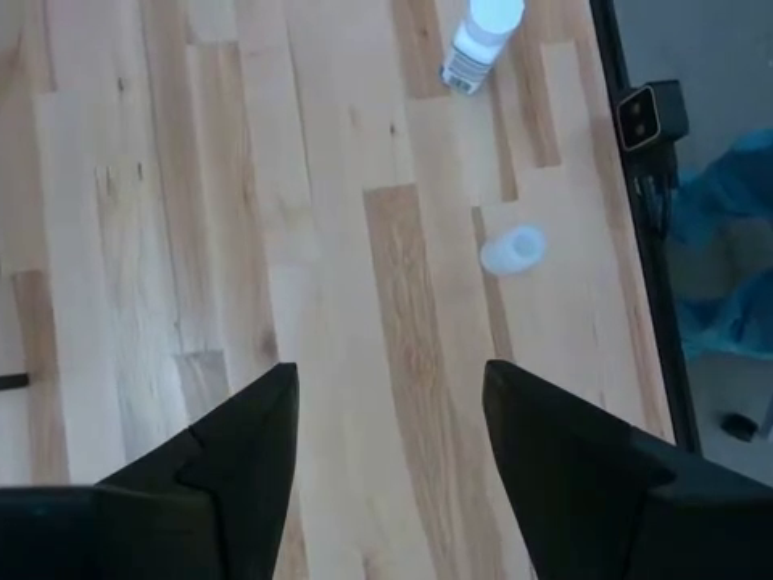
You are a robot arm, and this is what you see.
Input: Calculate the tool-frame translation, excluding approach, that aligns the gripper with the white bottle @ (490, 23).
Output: Move the gripper 0.095 m right and 0.113 m up.
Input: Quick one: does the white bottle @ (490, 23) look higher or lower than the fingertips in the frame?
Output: The white bottle @ (490, 23) is higher in the frame.
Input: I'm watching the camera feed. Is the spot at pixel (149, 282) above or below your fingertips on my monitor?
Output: In the camera image, the spot at pixel (149, 282) is above the fingertips.
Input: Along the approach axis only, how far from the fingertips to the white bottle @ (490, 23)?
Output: About 0.324 m along the axis.
